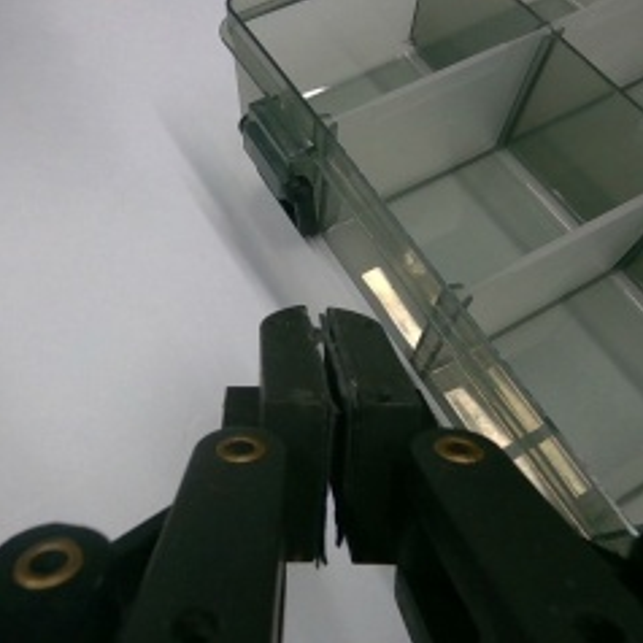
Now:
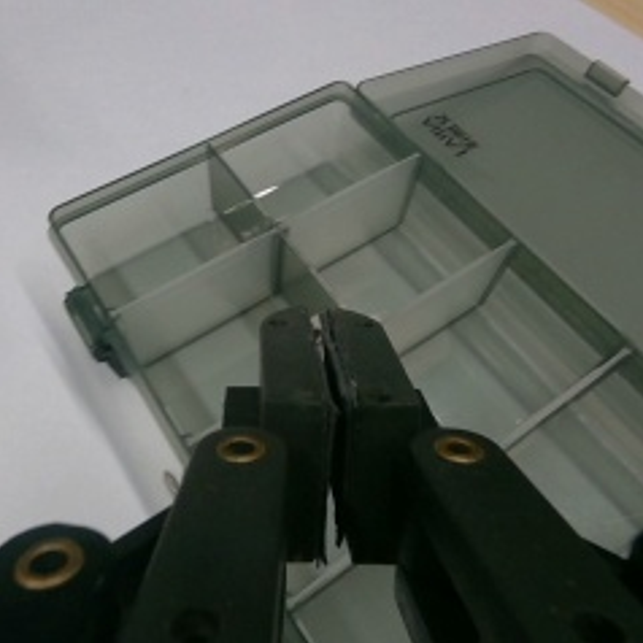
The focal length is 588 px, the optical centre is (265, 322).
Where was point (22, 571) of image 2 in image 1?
on the gripper
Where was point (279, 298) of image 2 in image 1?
[508, 154]
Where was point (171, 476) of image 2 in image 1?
hidden
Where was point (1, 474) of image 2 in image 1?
[148, 348]
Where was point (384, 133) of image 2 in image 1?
out of view
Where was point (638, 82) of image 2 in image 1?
out of view
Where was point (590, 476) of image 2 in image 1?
out of view
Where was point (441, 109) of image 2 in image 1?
out of view
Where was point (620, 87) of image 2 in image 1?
out of view
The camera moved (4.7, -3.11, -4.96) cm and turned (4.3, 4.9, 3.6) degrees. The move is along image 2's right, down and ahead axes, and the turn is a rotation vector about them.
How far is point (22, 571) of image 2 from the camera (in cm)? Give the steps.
Same point in image 1: it moves with the camera, so can't triangulate
Depth by eye ≈ 5.7 cm
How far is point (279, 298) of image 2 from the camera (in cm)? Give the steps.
Same point in image 1: (508, 154)
Lens distortion: small
Corrected for the turn = (508, 154) rotated by (-4.3, -4.9, -3.6) degrees = (438, 192)
Disparity in x = 438 − 279 = 159 px
Pixels from centre = 438 − 265 = 173 px
Depth = (focal length × move right − pixels from centre × move ahead) / disparity = (588 × 4.7 − 173 × (-4.96)) / 159 = (2763.6 − (-858.08)) / 159 = 3621.68 / 159 = 22.8 cm
